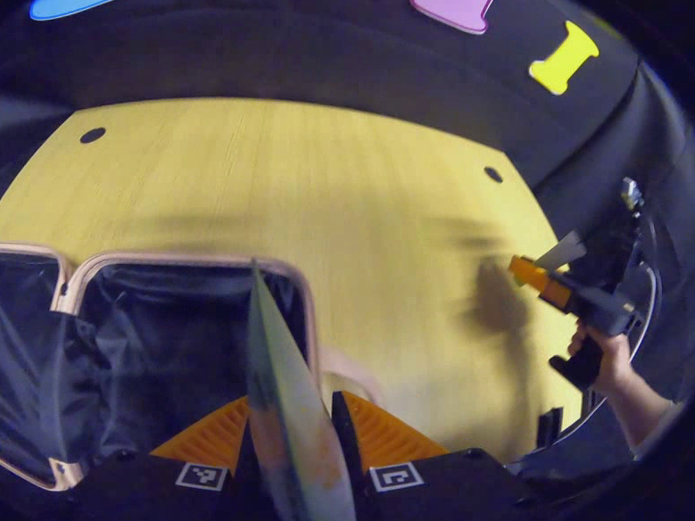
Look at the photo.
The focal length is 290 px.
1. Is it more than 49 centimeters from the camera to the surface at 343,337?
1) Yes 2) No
2
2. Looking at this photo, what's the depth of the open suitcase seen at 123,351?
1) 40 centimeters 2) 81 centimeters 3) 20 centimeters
3
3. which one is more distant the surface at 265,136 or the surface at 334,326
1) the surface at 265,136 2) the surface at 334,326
1
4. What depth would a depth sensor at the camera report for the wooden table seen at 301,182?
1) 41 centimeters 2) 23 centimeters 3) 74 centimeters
1
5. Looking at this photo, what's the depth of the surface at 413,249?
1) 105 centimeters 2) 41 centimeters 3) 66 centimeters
2
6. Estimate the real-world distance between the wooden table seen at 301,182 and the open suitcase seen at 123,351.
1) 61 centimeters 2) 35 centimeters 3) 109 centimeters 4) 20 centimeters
2
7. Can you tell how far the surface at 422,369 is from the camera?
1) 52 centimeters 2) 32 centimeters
2
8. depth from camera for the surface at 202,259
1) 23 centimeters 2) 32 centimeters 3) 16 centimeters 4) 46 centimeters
1
